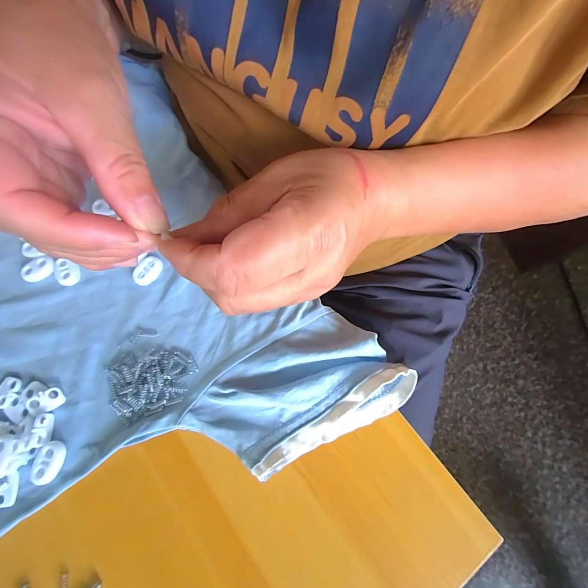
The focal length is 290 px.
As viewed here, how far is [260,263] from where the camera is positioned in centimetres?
10.6

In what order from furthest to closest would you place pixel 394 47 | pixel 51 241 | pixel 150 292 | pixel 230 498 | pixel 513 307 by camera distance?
pixel 513 307 > pixel 150 292 > pixel 230 498 > pixel 394 47 > pixel 51 241

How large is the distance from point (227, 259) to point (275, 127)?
0.117 meters

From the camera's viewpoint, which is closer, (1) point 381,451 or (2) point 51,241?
(2) point 51,241

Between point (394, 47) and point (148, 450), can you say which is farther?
point (148, 450)

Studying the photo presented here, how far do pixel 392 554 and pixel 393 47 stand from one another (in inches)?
10.17

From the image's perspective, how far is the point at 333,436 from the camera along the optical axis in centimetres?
17.4

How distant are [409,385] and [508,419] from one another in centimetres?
71.8

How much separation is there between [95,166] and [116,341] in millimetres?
120

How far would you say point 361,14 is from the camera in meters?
0.124

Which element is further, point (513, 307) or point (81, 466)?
point (513, 307)

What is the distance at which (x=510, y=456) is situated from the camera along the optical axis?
0.695m

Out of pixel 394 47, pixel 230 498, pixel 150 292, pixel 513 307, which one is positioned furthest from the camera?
pixel 513 307

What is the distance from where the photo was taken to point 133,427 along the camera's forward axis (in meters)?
0.175

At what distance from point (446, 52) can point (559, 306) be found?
91.9 cm

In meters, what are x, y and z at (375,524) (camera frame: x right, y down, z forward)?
(0.047, 0.133, 0.166)

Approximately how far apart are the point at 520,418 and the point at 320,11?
0.882 meters

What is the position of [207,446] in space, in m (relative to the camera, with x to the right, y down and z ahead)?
(-0.054, 0.095, 0.178)

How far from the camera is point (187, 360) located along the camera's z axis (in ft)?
0.619

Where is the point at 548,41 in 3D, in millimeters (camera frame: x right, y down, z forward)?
(108, -107, 122)

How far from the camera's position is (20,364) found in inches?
7.42

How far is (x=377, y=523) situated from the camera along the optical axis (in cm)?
16.6

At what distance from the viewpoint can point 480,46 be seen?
118 millimetres
